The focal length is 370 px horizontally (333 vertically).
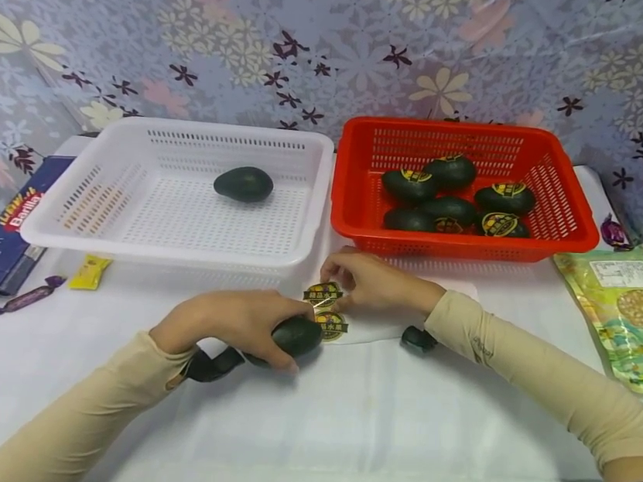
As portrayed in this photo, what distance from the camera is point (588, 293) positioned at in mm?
482

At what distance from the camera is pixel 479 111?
58.9cm

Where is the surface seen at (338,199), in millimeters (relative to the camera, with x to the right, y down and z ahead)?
(23, -62, 494)

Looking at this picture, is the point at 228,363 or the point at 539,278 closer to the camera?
the point at 228,363

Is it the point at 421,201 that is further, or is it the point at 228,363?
the point at 421,201

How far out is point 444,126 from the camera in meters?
0.597

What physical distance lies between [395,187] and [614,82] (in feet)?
1.241

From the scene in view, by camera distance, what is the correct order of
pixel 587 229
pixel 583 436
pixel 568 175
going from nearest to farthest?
pixel 583 436 → pixel 587 229 → pixel 568 175

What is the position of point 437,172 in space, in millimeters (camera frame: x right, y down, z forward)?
(191, -127, 598)

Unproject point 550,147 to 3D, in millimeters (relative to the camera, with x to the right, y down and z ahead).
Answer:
(367, -167, 555)

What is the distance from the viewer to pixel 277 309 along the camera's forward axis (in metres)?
0.407

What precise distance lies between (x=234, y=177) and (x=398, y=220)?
265 millimetres

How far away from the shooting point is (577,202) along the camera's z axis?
477mm

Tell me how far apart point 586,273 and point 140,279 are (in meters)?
0.625

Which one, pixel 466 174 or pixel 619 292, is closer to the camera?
pixel 619 292

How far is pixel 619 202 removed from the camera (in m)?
0.603

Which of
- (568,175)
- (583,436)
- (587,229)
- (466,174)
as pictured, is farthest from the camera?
(466,174)

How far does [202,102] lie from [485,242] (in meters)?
0.527

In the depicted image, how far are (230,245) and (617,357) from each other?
1.782 ft

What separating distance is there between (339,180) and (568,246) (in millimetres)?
316

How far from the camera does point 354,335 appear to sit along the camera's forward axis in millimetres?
487

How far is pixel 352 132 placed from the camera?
1.900ft

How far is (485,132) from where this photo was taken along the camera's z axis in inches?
23.43
